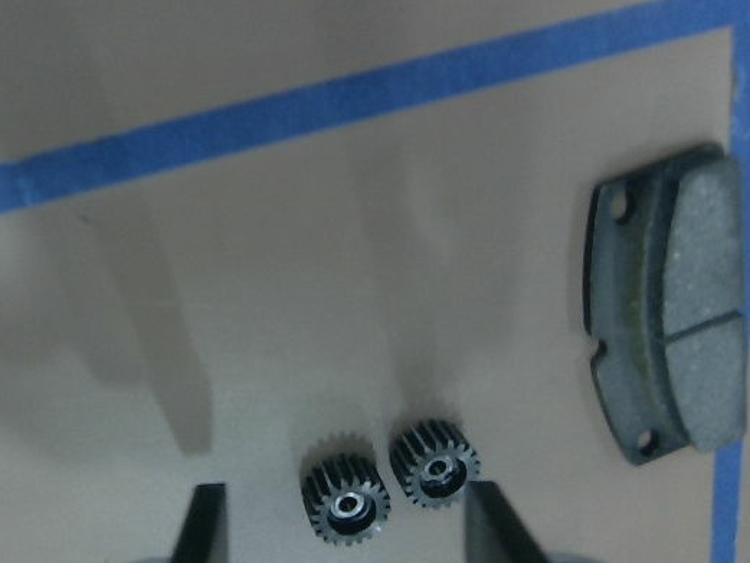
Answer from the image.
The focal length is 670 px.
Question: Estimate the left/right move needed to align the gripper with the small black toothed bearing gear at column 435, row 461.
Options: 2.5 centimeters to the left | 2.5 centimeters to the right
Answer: 2.5 centimeters to the right

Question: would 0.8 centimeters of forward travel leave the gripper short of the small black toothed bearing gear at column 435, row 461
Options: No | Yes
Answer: Yes

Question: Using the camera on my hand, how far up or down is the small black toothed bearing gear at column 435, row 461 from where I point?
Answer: 0.7 centimeters up

